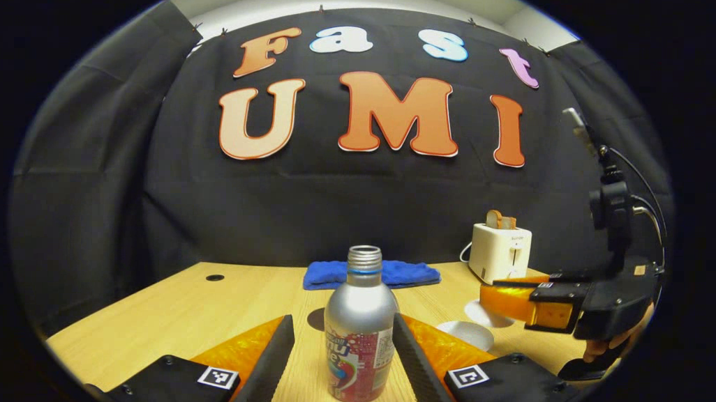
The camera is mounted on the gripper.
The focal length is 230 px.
If I'm looking through this camera, how far away is the spot at 433,97?
Answer: 0.66 metres
How far would I have to move to get from the spot at 427,307 to the spot at 245,319 in a straight line?
Answer: 0.35 metres
So how far is the spot at 219,361 from the spot at 470,251?
Answer: 0.82 metres
0.14 metres: is the spot at 245,319 farther than that from the camera? Reply YES or NO.
Answer: YES
